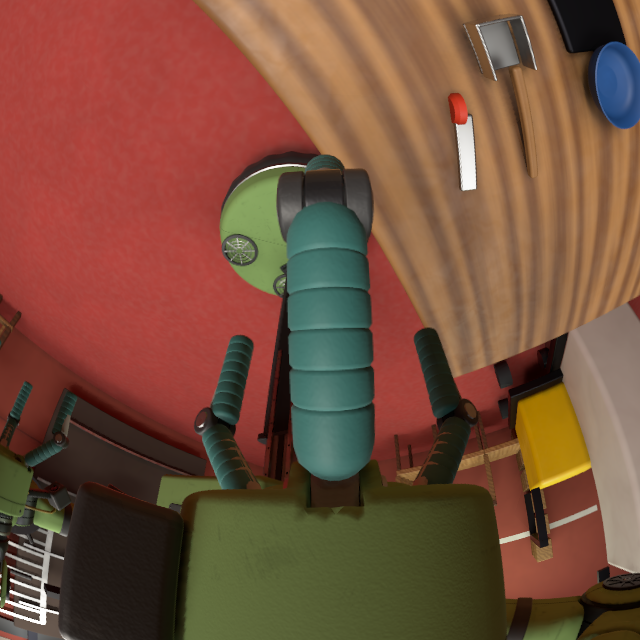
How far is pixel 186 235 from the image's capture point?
1.196 m

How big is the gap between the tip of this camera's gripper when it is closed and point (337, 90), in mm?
221

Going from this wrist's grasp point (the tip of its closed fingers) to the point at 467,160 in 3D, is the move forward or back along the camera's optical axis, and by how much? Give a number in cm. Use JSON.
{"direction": "forward", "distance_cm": 11.4}

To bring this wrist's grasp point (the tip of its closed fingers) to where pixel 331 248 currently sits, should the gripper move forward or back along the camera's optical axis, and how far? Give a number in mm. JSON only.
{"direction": "back", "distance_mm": 90}

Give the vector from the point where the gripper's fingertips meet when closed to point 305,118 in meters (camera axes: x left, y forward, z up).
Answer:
(0.020, 0.101, 0.186)

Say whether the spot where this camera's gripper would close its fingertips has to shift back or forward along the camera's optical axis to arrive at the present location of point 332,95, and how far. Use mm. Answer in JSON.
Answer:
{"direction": "forward", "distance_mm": 83}

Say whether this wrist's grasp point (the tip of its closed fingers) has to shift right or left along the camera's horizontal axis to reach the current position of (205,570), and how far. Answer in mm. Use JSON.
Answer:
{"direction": "left", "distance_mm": 24}

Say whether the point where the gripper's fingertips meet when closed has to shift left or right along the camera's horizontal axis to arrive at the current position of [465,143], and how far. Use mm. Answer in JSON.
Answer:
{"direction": "right", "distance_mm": 145}

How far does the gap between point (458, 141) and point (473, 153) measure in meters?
0.022

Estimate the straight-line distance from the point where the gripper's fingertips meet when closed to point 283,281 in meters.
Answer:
0.980

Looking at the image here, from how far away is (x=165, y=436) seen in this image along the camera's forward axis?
10.139ft

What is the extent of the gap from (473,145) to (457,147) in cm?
1.8

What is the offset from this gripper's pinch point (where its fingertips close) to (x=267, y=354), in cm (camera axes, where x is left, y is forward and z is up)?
(35.1, 173.1, -23.8)

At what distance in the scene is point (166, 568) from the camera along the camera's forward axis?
0.031m

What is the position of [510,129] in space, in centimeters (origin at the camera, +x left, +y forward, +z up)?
(-20.7, 21.5, 20.7)

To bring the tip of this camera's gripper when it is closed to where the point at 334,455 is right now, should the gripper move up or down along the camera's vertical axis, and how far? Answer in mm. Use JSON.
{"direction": "down", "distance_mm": 31}

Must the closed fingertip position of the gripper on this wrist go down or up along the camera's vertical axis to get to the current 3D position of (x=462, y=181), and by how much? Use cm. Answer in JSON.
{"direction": "up", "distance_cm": 14.2}

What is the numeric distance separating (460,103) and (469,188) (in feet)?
0.329

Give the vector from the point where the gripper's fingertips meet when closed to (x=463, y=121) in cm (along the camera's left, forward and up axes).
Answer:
(-13.6, 7.8, 18.4)

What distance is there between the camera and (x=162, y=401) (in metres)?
2.571
